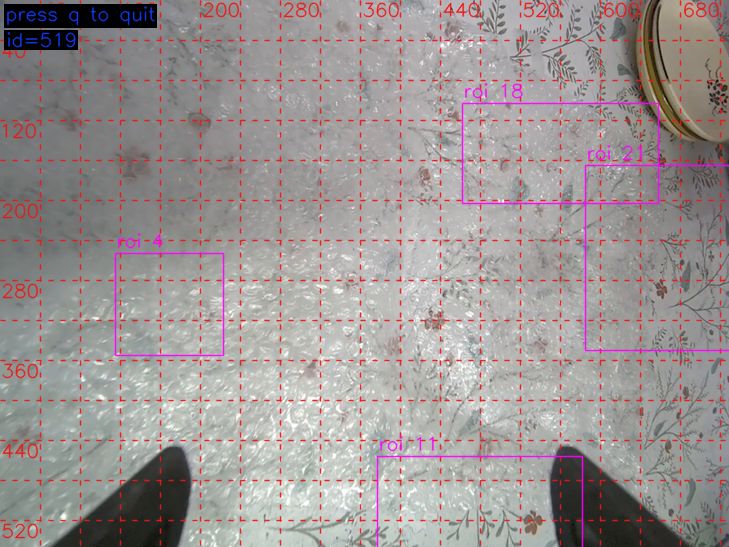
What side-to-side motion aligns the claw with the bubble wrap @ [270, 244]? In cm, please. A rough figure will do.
About 6 centimeters left.
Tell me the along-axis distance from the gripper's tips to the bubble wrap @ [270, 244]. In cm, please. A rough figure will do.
Approximately 13 centimeters.
